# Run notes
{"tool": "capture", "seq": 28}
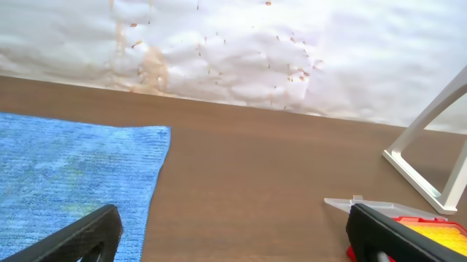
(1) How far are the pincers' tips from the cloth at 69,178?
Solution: about 0.312 m
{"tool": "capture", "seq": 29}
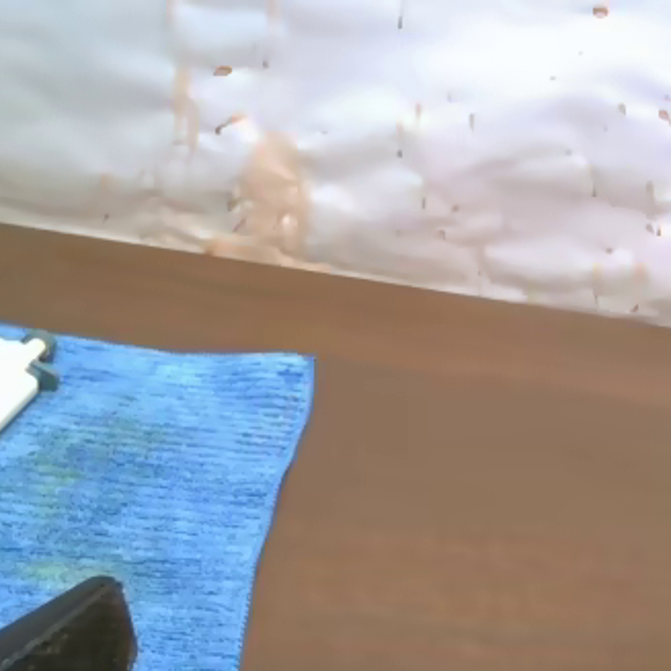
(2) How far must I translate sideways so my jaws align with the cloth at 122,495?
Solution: left by 0.160 m
